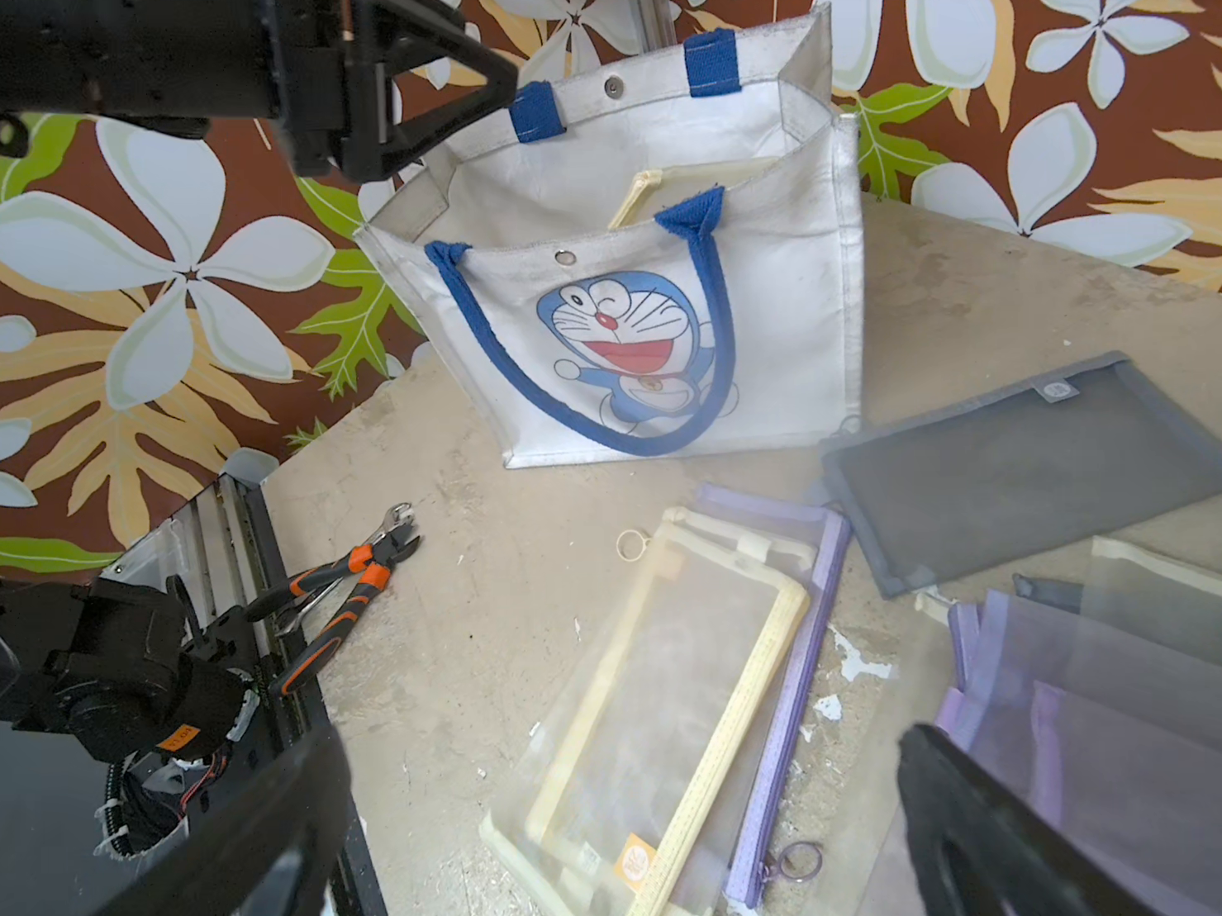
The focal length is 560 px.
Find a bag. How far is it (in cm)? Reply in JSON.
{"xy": [669, 334], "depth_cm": 37.7}
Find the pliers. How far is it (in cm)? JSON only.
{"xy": [388, 548], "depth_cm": 50.3}
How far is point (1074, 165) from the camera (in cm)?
46.1
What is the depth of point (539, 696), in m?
0.395
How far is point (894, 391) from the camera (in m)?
0.453
